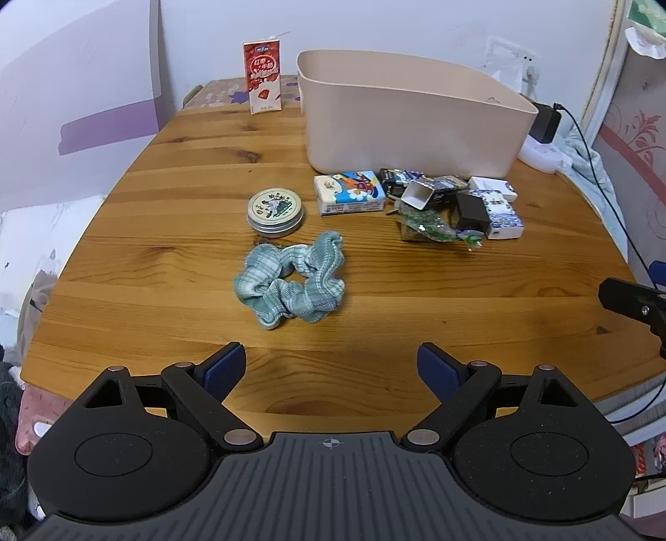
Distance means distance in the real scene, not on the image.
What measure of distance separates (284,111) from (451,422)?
1.699 feet

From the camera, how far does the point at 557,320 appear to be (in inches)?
9.36

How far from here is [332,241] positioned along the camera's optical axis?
8.21 inches

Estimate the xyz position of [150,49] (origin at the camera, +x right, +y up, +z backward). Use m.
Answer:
(-0.402, 0.492, -0.457)

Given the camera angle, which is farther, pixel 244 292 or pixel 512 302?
pixel 512 302

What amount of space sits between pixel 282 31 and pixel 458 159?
1.720ft

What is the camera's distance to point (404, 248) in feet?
0.924

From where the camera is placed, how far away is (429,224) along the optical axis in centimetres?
25.4

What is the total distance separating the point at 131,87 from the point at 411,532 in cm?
81.6

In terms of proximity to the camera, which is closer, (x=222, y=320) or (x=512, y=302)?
(x=222, y=320)

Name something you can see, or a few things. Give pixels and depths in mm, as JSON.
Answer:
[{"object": "table", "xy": [167, 291], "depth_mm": 239}]

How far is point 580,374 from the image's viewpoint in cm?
20.2

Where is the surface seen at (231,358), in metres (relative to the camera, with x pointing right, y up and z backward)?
(-0.041, -0.035, -0.119)

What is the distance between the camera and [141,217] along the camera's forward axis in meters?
0.297

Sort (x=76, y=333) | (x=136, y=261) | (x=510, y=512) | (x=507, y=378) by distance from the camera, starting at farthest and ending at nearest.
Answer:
(x=136, y=261) > (x=76, y=333) > (x=507, y=378) > (x=510, y=512)

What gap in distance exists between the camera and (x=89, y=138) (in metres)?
0.566

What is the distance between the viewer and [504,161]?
12.93 inches

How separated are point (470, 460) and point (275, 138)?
1.423ft
